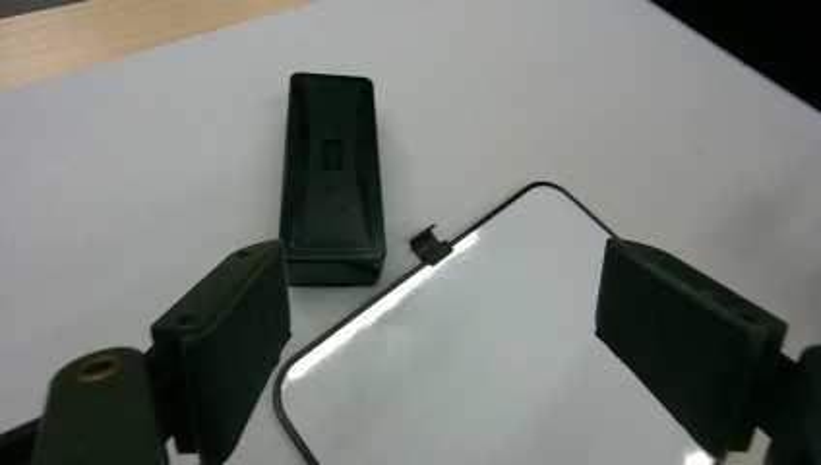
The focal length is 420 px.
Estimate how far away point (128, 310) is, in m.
0.19
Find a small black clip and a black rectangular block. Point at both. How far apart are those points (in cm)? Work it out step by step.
Small black clip: at (430, 243), depth ~ 23.0 cm
Black rectangular block: at (330, 175), depth ~ 21.3 cm
Offset across the image ~ 6.2 cm
Depth offset = 23.0 - 21.3 = 1.7 cm
Straight-line distance = sqrt(offset across the image**2 + depth offset**2) = sqrt(6.2**2 + 1.7**2) = 6.4 cm
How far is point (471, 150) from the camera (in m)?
0.28
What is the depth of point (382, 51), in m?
0.31
